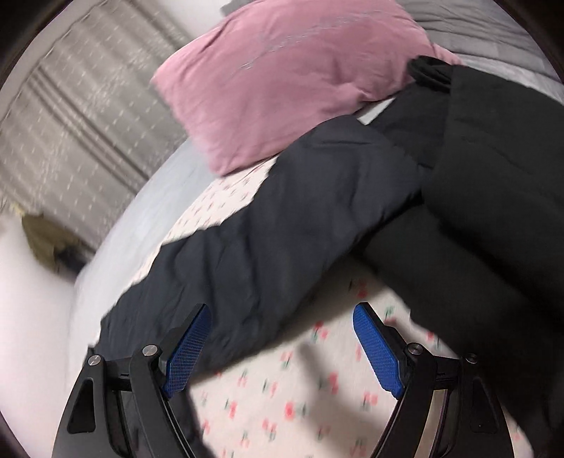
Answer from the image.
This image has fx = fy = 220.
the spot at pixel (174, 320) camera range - 21.2 cm.
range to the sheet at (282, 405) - 13.6 cm.
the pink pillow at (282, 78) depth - 26.6 cm.
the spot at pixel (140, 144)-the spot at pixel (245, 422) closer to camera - The spot at pixel (245, 422).
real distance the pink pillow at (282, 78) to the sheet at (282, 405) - 40.8 cm.
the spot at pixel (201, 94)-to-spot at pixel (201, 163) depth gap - 26.1 cm.
